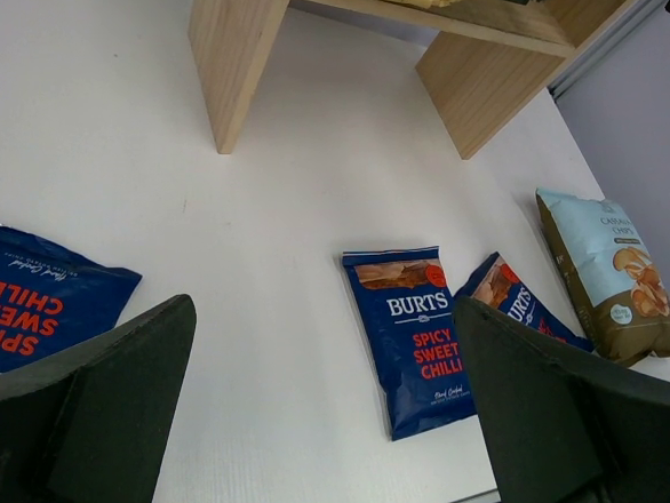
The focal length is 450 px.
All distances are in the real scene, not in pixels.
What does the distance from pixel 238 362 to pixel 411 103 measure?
0.500 meters

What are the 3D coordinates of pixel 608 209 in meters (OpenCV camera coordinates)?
(0.412, -0.063, 0.666)

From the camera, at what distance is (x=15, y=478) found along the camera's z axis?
65mm

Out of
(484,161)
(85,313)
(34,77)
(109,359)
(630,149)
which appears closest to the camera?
(109,359)

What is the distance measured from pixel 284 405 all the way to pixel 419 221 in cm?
30.2

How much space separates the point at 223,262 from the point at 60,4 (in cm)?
36.3

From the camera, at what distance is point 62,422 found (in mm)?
75

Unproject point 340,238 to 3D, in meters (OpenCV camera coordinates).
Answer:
(0.006, -0.015, 0.517)

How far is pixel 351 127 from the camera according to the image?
0.618 m

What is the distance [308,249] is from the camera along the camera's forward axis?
1.609 feet

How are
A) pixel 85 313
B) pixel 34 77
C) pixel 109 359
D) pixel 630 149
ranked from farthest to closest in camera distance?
pixel 630 149 → pixel 34 77 → pixel 85 313 → pixel 109 359

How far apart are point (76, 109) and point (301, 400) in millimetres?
368

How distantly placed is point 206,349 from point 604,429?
0.363 meters

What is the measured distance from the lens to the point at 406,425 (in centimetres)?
42.6

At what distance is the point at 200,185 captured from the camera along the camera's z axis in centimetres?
46.9

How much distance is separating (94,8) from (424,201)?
47.2 centimetres

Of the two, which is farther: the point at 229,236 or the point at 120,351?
the point at 229,236

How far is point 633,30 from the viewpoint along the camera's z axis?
87.0 cm

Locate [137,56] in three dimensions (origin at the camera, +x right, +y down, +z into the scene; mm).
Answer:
(-231, -228, 515)

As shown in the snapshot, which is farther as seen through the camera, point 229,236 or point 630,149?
point 630,149

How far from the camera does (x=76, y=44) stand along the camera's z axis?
0.486 metres

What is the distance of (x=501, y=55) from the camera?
2.061 feet
